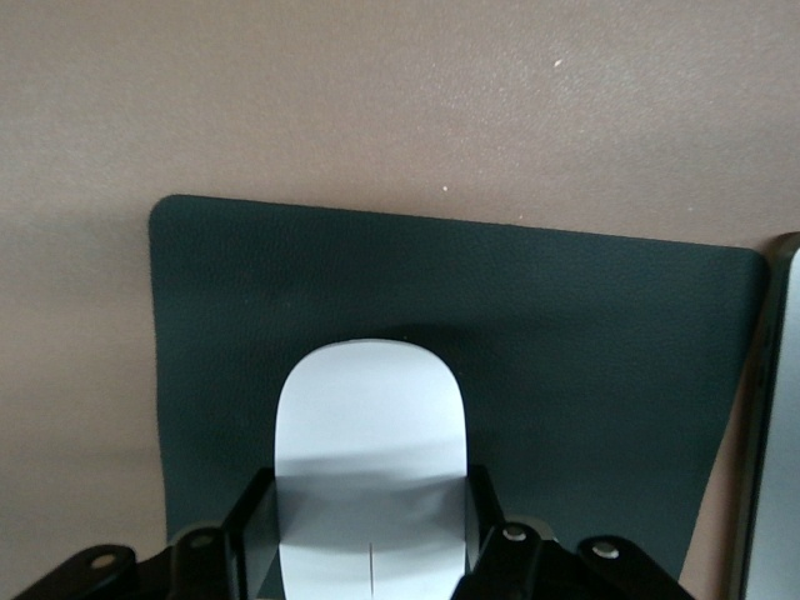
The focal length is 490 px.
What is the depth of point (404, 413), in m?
0.154
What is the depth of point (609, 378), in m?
0.173
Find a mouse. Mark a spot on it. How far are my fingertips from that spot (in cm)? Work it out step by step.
Where the fingertips would meet: pixel (373, 488), depth ≈ 16.4 cm
Mouse: pixel (368, 450), depth ≈ 15.3 cm
Ahead = object depth - fingertip depth = 15.3 - 16.4 = -1.1 cm
Right of the fingertips ≈ -0.1 cm
Down from the fingertips ≈ -1.6 cm
Straight-line distance = √(ahead² + right² + down²) = √((-1.1)² + (-0.1)² + (-1.6)²) = 1.9 cm
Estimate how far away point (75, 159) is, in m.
0.157
